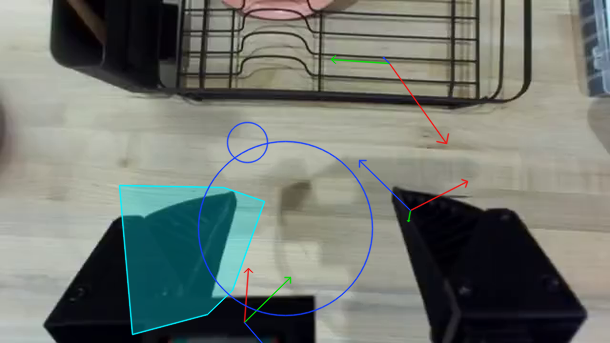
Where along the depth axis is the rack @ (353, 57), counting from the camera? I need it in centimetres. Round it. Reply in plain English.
About 45 cm from the camera.
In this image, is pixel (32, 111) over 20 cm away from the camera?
yes
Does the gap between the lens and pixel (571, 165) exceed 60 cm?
no
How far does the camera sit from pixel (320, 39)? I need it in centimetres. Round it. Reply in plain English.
It's about 45 cm away.
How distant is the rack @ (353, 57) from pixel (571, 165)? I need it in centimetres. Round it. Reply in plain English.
I get 31 cm.
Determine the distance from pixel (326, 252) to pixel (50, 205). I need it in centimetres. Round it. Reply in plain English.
approx 35 cm
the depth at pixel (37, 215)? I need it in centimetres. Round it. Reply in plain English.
It's roughly 43 cm from the lens.
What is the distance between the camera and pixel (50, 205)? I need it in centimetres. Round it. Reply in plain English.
43 cm from the camera.
